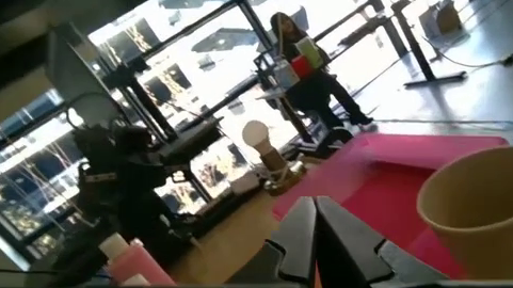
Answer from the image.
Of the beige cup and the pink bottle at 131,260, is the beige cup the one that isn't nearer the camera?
no
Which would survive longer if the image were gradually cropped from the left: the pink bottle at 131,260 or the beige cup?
the beige cup
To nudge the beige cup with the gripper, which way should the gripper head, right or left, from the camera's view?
right
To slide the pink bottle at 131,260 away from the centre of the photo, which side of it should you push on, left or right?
right
